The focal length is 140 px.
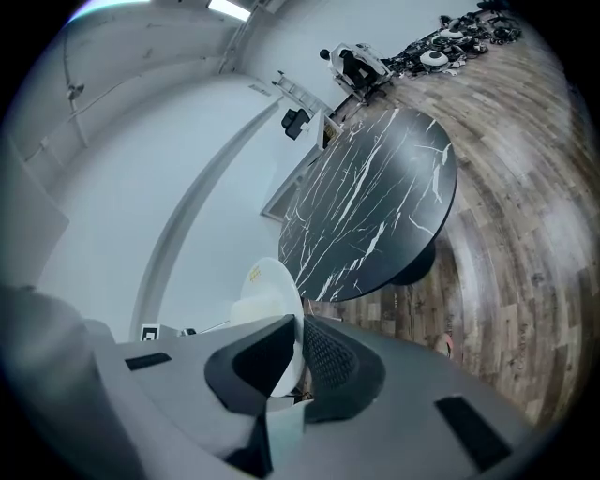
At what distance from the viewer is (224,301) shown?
3.496 ft

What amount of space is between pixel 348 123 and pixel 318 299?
3246 mm

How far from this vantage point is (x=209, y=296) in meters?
1.00

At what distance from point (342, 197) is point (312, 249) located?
0.20 m

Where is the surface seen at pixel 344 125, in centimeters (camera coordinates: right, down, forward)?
(89.2, -240.6, 233.0)

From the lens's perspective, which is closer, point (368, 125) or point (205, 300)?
point (368, 125)

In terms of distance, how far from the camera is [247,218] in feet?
4.69

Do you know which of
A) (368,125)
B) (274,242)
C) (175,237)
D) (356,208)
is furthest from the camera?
(274,242)

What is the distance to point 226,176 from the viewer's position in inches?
55.00

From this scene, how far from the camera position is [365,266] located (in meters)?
0.28

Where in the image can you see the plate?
(258,291)

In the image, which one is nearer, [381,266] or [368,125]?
[381,266]

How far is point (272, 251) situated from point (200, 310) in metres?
0.88

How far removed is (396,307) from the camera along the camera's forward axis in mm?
744

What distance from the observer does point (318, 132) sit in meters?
0.88

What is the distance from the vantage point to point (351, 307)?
1021mm

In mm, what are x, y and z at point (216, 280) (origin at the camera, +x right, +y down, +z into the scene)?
(-719, 324, 1075)

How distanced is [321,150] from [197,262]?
4.191ft
